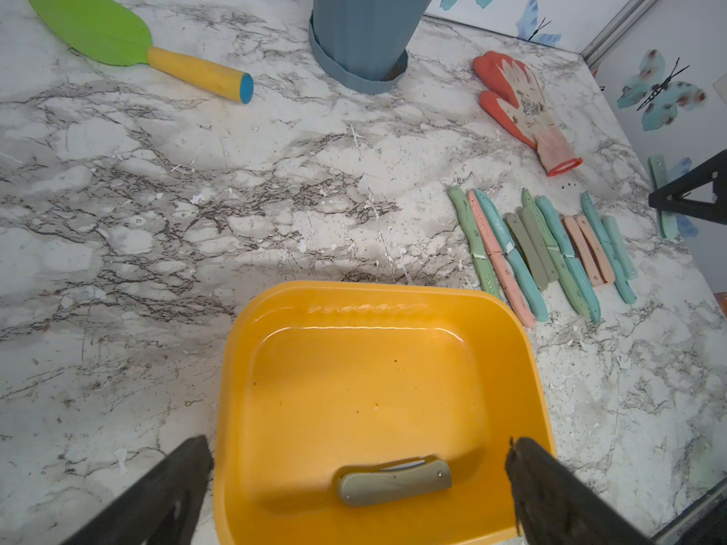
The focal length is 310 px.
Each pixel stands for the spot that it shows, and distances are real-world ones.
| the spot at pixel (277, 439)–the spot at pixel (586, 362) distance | 359 mm |
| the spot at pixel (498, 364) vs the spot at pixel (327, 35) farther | the spot at pixel (327, 35) |
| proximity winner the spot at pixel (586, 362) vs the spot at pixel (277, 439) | the spot at pixel (277, 439) |
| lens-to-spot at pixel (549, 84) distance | 583 mm |
